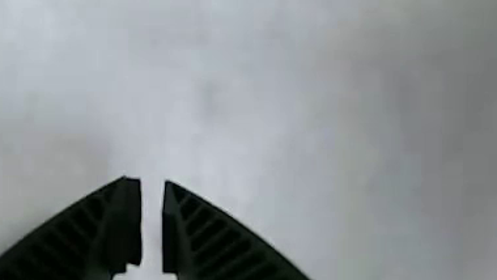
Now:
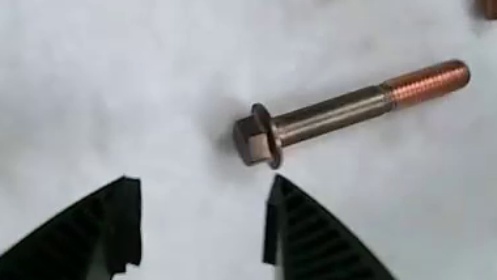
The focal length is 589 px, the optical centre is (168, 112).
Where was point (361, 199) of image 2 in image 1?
out of view
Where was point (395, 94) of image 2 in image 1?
out of view
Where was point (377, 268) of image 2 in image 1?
on the gripper
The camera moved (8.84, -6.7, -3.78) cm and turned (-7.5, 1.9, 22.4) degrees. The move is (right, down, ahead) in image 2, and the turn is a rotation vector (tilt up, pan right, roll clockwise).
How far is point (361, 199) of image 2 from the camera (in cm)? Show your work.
In image 1: out of view, so can't triangulate
Estimated depth: about 19.0 cm
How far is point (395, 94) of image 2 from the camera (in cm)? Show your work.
In image 1: out of view, so can't triangulate
Estimated depth: about 18.4 cm
